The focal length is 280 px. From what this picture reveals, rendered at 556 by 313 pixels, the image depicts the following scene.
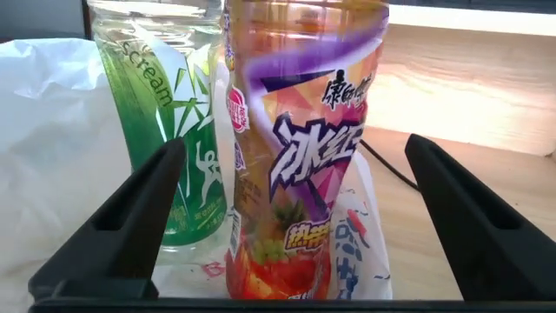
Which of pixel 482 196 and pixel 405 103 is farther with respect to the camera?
pixel 405 103

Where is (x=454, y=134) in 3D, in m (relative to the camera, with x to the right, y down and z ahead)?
(0.272, -0.034, 0.437)

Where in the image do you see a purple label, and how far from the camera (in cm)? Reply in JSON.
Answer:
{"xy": [299, 130], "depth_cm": 10.7}

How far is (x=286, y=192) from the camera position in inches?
4.82

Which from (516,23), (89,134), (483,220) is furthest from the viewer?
(516,23)

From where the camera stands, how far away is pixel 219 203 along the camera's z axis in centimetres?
21.0

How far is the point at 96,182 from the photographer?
225 mm

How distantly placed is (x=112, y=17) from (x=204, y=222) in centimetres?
13.3

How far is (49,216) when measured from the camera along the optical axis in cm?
20.0

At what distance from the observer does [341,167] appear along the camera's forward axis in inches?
4.93

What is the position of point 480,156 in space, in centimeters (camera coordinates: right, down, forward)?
(29.9, 0.0, 41.8)

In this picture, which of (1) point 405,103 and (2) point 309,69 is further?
(1) point 405,103

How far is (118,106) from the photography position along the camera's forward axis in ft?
0.518

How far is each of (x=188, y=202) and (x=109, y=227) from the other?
11.0 centimetres

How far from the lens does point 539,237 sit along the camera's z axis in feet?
0.240

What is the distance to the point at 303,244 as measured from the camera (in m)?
0.136

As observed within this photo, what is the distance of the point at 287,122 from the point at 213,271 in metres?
0.141

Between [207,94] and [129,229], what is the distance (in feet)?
0.357
